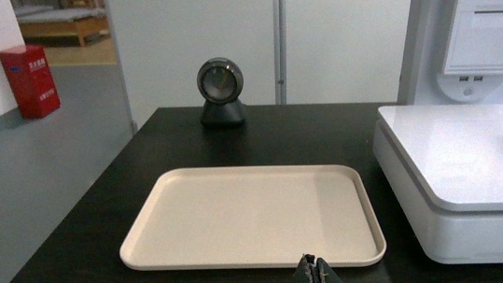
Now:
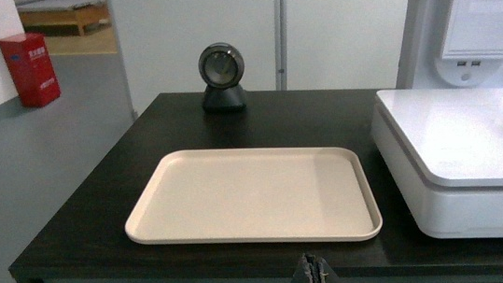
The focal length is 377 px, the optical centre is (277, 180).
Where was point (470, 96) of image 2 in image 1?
[474, 113]
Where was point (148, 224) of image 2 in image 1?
[144, 249]
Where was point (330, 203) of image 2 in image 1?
[332, 224]
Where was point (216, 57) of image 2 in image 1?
[214, 72]
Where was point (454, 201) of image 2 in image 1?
[461, 225]
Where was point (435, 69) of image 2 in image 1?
[437, 84]
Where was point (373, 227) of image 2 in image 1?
[377, 251]
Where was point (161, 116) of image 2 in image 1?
[159, 132]
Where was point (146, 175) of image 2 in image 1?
[143, 194]
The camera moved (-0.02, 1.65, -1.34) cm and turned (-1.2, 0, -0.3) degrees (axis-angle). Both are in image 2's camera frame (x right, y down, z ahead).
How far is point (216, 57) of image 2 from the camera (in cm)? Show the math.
Match in image 1: (214, 72)
Lens distortion: small
Without the rotation = (214, 72) rotated by (1.2, 0, 0.3) degrees = (214, 63)
Disparity in y = 63 - 57 = 6 px, too small to triangulate
Depth by eye: about 74.6 cm
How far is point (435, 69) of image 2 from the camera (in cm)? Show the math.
Match in image 1: (437, 84)
Lens distortion: small
Without the rotation = (437, 84) rotated by (1.2, 0, 0.3) degrees = (438, 76)
Disparity in y = 76 - 69 = 7 px, too small to triangulate
Depth by eye: about 65.7 cm
